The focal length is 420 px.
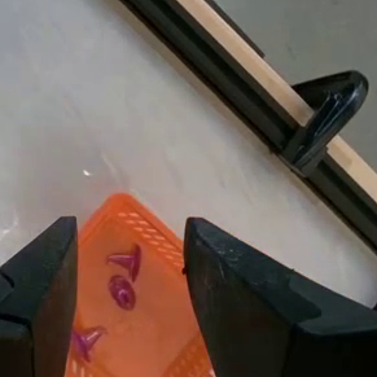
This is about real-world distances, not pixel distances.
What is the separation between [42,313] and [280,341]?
0.120 ft

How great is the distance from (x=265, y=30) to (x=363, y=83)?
0.99 metres

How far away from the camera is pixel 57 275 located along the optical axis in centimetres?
7.2

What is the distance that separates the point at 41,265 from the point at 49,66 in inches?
8.64

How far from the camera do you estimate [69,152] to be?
26.9cm

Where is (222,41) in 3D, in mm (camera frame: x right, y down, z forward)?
(22, -98, 285)

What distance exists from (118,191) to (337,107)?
151 mm

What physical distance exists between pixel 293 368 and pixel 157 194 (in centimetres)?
22.7

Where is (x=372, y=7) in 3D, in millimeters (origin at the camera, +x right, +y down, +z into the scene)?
(527, -531, 1333)

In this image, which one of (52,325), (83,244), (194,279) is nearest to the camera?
(52,325)

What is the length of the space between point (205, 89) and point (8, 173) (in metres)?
0.14

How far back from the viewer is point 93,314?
0.905 ft

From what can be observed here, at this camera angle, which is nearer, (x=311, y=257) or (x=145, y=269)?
(x=145, y=269)

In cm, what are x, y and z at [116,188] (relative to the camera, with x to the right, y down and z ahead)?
(-4.9, 0.0, 28.0)

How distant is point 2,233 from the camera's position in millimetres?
257

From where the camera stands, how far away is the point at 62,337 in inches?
3.19

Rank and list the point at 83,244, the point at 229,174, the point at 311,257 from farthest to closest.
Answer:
the point at 311,257 → the point at 229,174 → the point at 83,244

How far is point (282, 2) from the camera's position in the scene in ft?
4.03

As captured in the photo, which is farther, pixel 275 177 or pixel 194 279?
pixel 275 177

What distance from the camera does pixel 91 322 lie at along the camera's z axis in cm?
27.5

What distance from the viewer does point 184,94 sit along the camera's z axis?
293 millimetres

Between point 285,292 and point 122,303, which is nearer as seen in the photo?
point 285,292

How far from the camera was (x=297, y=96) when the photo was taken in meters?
0.32
